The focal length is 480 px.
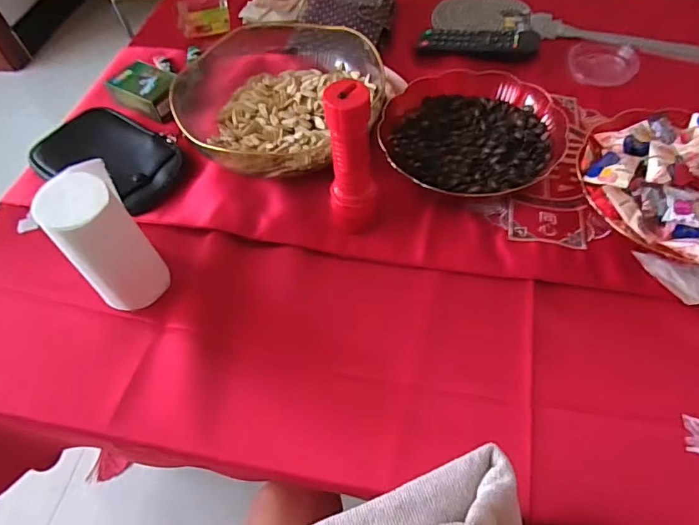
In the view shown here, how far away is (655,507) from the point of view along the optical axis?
0.339 meters

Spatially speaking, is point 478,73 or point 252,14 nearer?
point 478,73

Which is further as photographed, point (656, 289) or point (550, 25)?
point (550, 25)

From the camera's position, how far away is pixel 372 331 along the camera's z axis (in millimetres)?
453

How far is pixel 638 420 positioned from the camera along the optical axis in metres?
0.369

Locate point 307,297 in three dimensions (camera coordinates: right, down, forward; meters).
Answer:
(-0.042, 0.035, 0.473)

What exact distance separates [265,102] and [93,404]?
0.387 metres

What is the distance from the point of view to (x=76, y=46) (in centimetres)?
129.2

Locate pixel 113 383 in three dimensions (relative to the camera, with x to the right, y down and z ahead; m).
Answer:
(-0.214, 0.110, 0.438)

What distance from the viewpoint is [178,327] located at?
462 millimetres

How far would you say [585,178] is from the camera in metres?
0.468

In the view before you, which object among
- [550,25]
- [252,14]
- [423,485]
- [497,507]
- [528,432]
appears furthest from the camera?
[252,14]

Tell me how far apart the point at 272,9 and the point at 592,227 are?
55.8 cm

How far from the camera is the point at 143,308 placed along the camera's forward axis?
18.62 inches

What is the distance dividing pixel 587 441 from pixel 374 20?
577 millimetres

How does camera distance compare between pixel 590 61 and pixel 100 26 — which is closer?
pixel 590 61

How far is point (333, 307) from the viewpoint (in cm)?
46.7

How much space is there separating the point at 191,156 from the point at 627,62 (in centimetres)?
54.5

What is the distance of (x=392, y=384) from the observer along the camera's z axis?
1.395 ft

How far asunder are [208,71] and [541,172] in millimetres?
419

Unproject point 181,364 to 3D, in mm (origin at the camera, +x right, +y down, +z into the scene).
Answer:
(-154, 94, 439)

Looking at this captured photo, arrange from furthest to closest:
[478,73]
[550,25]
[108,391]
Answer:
[550,25]
[478,73]
[108,391]

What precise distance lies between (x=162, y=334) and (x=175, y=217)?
0.134m
